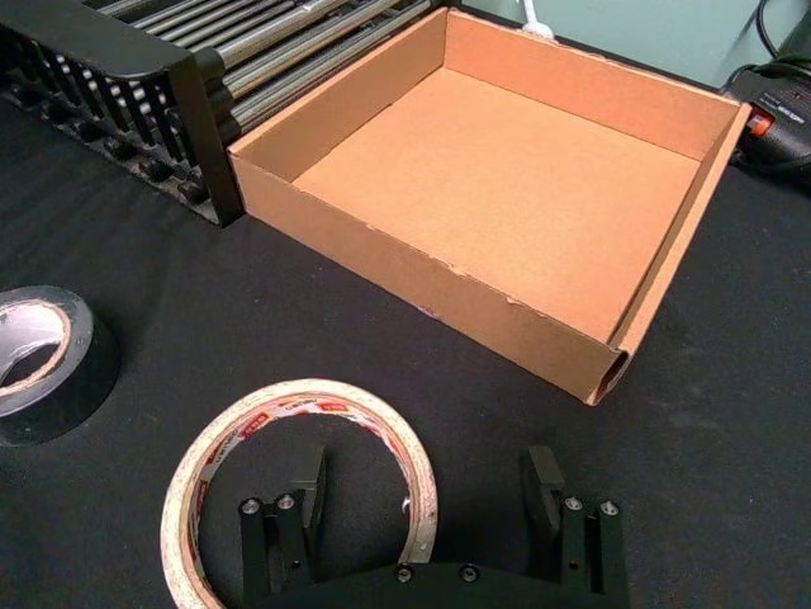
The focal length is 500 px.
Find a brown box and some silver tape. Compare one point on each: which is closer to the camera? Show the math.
Brown box: pixel (380, 245), depth ≈ 21.4 cm
Silver tape: pixel (90, 371), depth ≈ 19.0 cm
Comparison: 19.0 < 21.4
Closer: silver tape
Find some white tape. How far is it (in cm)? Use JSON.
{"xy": [295, 404], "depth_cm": 19.8}
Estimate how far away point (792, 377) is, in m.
0.213
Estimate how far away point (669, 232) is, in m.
0.253
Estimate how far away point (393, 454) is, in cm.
18.9
